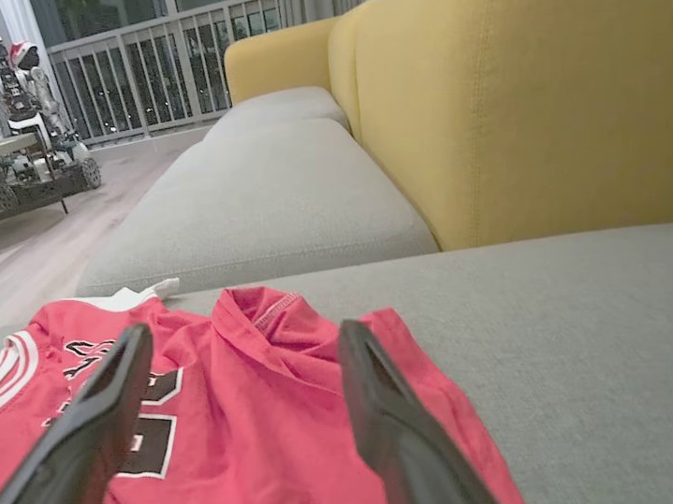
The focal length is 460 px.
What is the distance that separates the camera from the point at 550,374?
0.30m

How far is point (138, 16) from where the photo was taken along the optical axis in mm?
3694

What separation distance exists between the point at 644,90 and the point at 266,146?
0.81 meters

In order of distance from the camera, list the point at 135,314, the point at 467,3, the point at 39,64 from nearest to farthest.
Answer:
the point at 135,314 < the point at 467,3 < the point at 39,64

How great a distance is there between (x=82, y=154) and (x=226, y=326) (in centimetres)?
314.5

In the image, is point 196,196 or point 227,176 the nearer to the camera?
point 196,196

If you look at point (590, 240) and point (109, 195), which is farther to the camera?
point (109, 195)

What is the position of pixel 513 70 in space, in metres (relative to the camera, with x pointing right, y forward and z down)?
(0.188, 0.571, -0.196)

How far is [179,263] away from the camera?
64.8cm

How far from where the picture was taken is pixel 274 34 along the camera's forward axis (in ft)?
9.28

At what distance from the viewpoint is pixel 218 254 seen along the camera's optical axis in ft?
2.14

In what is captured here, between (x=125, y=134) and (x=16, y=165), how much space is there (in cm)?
134.9

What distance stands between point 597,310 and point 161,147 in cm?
397.3

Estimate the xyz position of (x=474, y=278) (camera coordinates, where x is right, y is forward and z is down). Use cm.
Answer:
(11.7, 43.5, 2.4)

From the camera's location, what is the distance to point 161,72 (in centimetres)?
381.7

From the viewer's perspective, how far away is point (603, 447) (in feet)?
0.83

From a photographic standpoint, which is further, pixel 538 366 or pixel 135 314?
pixel 135 314

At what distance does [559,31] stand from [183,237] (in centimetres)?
52.3

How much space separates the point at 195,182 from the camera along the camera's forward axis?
3.178 feet

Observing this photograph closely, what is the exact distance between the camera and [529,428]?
0.27 m

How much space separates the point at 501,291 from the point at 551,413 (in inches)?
5.62

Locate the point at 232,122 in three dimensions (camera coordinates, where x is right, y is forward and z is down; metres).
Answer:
(-0.441, 1.975, -0.554)

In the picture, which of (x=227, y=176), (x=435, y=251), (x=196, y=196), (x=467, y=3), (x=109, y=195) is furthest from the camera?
(x=109, y=195)
